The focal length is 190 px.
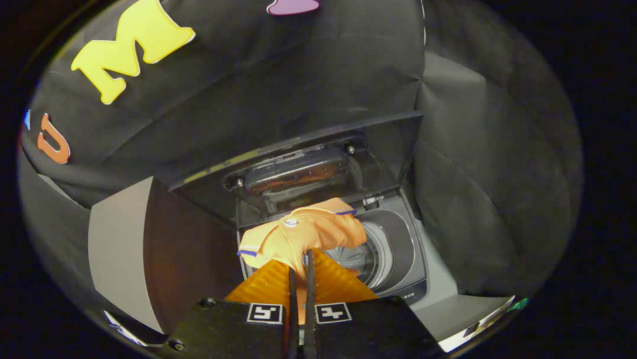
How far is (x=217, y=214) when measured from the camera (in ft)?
1.00

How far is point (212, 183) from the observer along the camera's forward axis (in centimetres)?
23.2

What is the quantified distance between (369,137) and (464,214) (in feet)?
2.17

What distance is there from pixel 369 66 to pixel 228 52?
0.42 meters

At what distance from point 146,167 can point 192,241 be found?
1.876 feet

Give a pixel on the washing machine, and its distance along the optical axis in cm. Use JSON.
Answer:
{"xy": [411, 257], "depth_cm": 32.4}

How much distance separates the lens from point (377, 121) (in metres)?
0.21

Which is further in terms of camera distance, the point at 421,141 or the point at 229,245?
the point at 421,141

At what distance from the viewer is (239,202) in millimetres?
286

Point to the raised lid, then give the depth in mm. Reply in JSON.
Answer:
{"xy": [298, 161], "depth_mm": 228}

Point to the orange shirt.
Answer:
(304, 236)

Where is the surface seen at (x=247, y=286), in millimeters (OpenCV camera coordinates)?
(-39, 71, 88)

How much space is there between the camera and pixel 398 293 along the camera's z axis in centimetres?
28.2

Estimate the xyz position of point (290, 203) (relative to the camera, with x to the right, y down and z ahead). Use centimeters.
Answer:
(-4.6, 4.6, 31.6)

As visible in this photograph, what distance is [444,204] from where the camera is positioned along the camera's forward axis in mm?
680

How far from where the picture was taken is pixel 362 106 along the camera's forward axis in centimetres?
64.1

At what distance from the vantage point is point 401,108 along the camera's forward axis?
1.994 feet

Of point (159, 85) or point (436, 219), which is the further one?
point (436, 219)

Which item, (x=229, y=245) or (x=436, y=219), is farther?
(x=436, y=219)

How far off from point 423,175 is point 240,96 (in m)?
0.78
